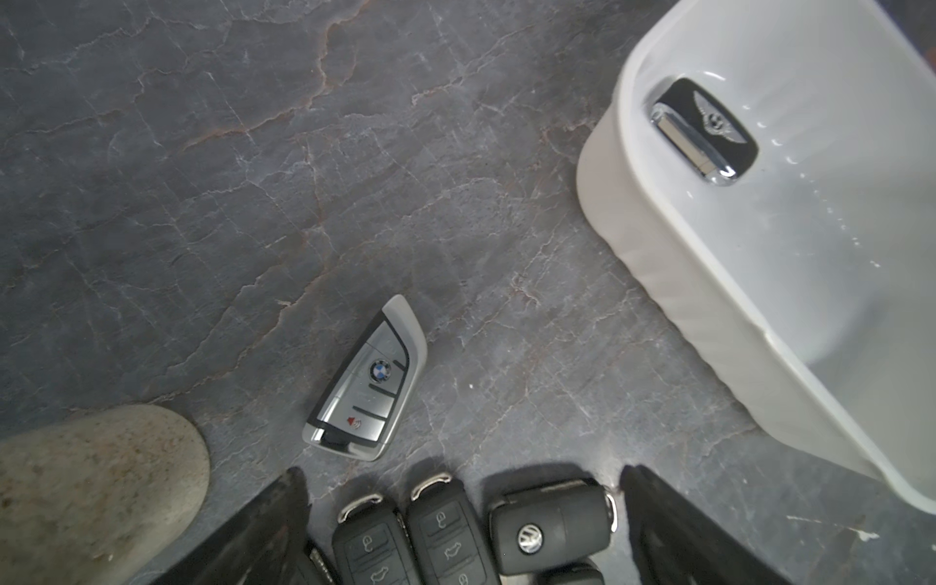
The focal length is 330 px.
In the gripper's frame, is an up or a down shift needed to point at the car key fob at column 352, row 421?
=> down
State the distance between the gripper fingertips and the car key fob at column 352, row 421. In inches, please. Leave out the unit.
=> 3.2
